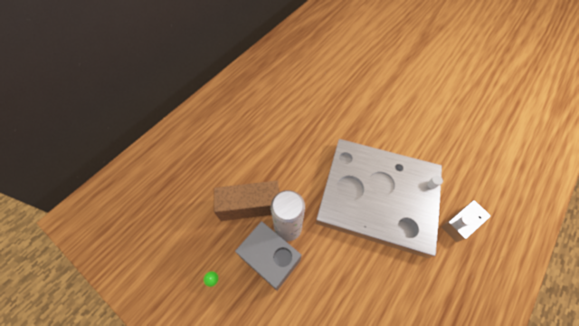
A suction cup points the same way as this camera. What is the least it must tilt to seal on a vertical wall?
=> 62°.
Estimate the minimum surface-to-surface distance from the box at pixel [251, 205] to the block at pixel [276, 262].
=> 2.8 cm.
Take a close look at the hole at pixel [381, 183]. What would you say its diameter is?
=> 5.2 cm.
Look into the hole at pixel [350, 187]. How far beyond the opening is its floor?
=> 1.2 cm.
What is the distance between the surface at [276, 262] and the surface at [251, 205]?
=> 10.9 cm.
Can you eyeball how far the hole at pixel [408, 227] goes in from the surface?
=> 2.2 cm.
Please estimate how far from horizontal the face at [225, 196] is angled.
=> 0°.
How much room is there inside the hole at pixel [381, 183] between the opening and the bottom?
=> 0.7 cm.
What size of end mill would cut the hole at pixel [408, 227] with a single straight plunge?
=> 4.0 cm.
